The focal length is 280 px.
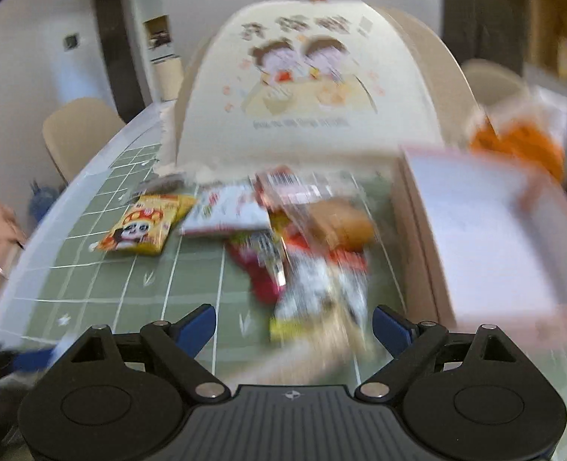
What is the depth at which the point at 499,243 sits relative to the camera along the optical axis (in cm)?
22.3

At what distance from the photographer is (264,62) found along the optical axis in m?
0.315

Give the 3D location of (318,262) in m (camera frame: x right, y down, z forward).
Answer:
(0.025, 0.023, 0.196)

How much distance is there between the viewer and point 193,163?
35.9 cm

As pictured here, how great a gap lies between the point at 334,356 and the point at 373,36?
0.367m

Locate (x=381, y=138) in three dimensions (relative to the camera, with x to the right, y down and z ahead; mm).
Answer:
(116, -110, 304)

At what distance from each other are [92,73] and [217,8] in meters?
1.695

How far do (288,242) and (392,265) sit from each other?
9.0cm

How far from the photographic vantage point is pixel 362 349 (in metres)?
0.171

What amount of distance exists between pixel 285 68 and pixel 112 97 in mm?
3188

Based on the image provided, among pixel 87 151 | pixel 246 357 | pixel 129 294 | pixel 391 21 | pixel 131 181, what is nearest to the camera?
pixel 246 357

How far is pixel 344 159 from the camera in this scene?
321 millimetres

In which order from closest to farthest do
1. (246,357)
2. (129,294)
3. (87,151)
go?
(246,357) → (129,294) → (87,151)

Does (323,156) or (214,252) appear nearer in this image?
(214,252)

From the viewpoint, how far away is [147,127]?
0.570 meters

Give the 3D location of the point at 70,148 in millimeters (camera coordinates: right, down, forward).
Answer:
(-726, -286, 711)

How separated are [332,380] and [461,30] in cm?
192.4

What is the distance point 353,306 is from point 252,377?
0.082m

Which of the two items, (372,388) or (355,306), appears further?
(355,306)

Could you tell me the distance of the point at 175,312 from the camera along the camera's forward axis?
20.6cm

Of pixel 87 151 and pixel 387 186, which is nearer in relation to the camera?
pixel 387 186

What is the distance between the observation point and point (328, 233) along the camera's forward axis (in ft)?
0.697

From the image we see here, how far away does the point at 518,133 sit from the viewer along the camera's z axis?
26.0 cm
